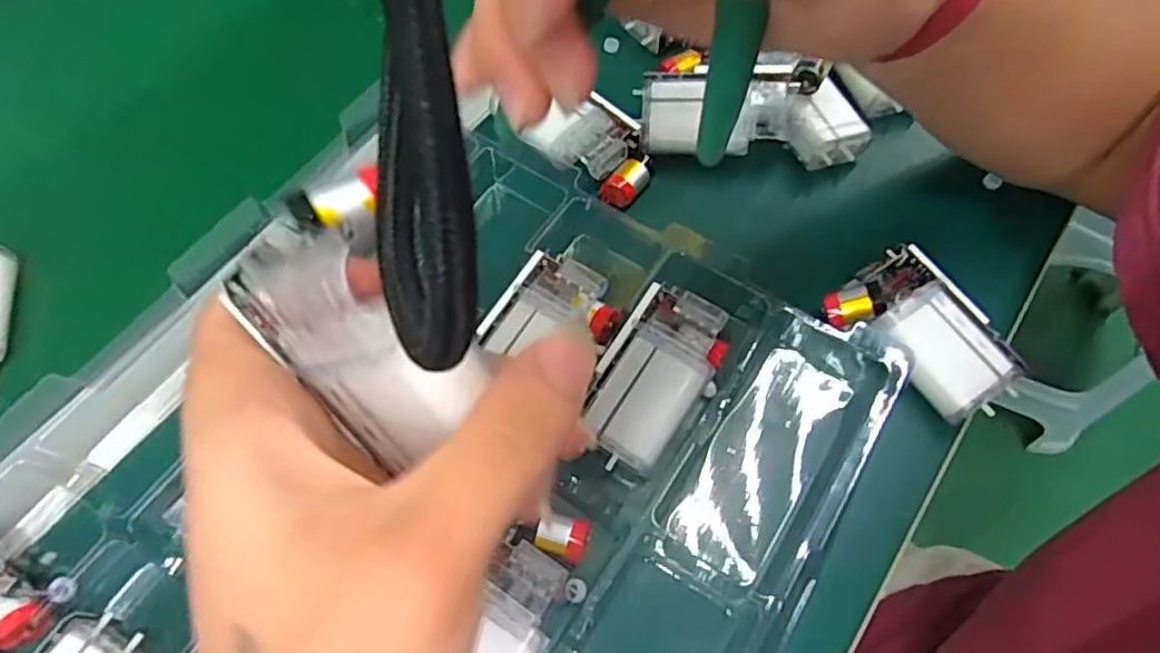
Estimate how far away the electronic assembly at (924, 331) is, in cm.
31.5
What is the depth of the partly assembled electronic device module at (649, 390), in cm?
30.5
